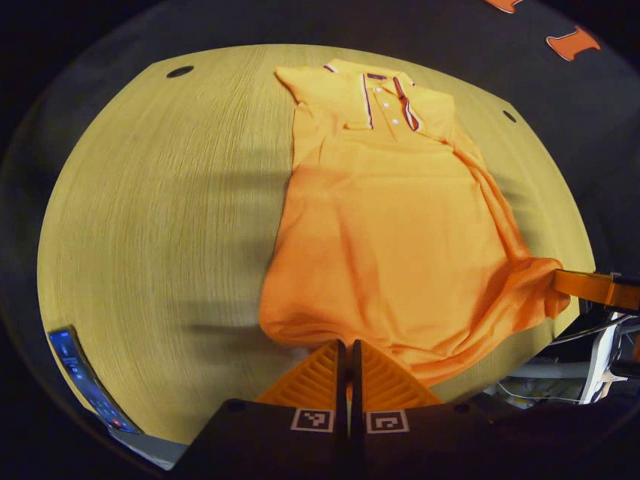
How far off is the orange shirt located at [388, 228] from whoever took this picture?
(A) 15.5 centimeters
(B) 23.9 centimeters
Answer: (B)
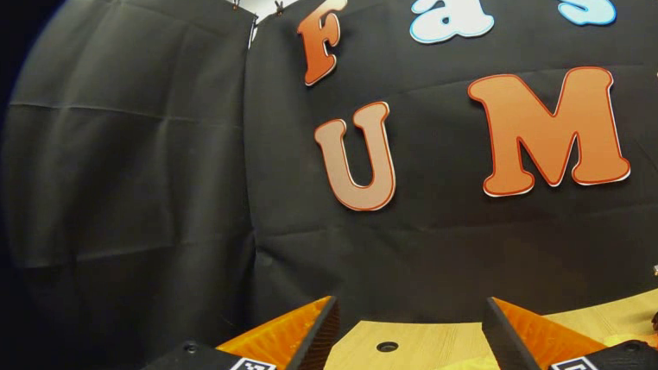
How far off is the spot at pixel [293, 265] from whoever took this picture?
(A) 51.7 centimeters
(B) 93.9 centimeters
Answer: (B)
